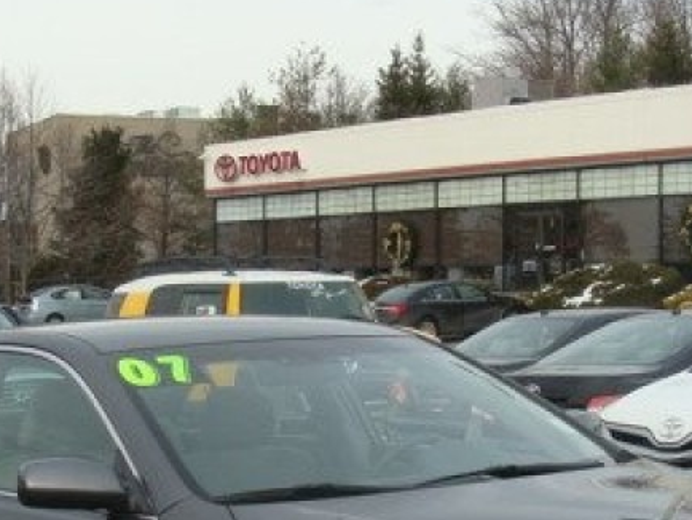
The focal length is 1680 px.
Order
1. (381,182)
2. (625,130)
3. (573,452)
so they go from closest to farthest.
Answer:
1. (573,452)
2. (625,130)
3. (381,182)

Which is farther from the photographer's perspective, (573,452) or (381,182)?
(381,182)

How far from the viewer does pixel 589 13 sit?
255 ft

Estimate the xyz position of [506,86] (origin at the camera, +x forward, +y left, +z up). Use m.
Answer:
(45.22, -4.26, 4.58)

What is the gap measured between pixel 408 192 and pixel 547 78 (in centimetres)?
3045

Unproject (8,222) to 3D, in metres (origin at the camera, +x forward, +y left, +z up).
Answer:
(55.89, 11.19, 1.24)

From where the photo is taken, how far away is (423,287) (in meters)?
35.8

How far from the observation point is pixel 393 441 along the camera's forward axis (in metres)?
4.86

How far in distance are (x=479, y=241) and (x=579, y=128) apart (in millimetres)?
4578

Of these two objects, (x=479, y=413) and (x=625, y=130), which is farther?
(x=625, y=130)

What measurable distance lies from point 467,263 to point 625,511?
39500 mm

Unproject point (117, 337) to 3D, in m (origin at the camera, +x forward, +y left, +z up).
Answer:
(5.05, 0.69, -0.23)

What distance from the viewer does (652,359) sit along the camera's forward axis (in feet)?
38.4

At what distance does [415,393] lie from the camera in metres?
5.14

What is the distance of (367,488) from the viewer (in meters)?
4.53

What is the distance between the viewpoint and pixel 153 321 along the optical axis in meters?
5.36

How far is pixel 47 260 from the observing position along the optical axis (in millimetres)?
62719

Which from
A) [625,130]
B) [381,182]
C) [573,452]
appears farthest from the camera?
[381,182]

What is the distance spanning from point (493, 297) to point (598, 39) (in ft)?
140

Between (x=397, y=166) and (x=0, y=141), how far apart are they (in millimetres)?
17040

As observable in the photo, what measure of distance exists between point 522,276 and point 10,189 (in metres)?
21.4

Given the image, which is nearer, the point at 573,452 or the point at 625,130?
the point at 573,452

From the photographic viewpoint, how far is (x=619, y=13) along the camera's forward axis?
77.5 m
